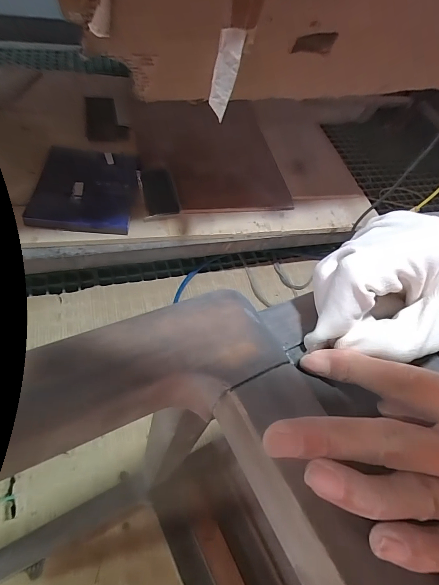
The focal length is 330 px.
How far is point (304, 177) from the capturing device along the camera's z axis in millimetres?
1059

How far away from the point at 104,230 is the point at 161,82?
0.379 metres

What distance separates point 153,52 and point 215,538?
2.619 ft

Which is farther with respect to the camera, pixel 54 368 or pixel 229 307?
pixel 229 307

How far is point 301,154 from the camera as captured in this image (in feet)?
3.557

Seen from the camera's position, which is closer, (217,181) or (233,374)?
(233,374)

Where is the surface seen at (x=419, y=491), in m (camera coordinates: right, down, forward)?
(0.080, 0.079, 0.131)

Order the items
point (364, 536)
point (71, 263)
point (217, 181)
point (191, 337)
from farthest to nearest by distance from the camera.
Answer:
point (217, 181) > point (71, 263) > point (191, 337) > point (364, 536)

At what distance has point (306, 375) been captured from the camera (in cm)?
18.8

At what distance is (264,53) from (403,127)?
4.612 ft

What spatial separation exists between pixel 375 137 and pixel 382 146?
7.1 cm

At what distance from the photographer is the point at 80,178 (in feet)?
2.804

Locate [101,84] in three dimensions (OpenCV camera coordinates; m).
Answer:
(-0.412, -0.729, 1.150)

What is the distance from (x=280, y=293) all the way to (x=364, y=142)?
1.089m

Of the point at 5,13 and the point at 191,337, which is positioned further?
the point at 5,13

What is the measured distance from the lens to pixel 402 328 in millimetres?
175

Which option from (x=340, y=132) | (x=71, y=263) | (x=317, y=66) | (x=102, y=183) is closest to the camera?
(x=317, y=66)

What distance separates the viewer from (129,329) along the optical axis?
162 mm

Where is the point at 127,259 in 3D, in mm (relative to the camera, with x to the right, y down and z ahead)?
(-231, -83, 822)

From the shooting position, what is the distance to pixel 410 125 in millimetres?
1562

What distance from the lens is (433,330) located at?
17.1 centimetres

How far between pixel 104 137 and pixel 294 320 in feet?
3.581

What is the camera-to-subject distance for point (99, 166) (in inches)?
34.89
